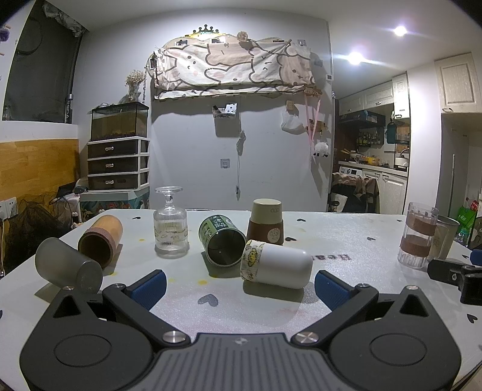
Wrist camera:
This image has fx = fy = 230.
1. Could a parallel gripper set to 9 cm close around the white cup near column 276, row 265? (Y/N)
Y.
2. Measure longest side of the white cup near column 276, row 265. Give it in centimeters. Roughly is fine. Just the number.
10
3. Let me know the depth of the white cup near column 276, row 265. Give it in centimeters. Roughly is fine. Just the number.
31
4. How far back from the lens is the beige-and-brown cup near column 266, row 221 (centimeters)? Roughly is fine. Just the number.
41
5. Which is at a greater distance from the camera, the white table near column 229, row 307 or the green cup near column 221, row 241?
green cup
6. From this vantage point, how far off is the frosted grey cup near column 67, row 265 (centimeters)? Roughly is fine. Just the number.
24
